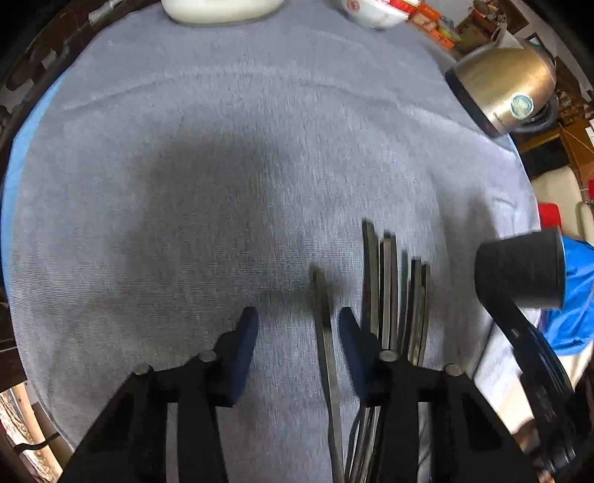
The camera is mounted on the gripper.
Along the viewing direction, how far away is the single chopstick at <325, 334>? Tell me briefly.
I'd say 13.4 cm.
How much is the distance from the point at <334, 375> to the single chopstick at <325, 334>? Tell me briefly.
Somewhere around 2.9 cm.
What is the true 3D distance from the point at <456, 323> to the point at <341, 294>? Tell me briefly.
Around 12.9 cm.
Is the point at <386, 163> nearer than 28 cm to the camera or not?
Yep.
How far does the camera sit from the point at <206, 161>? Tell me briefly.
Approximately 12.8 cm.
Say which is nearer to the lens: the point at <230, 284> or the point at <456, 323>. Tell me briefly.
The point at <230, 284> is the nearer one.
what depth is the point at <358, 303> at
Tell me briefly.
It's about 14.3 cm away.
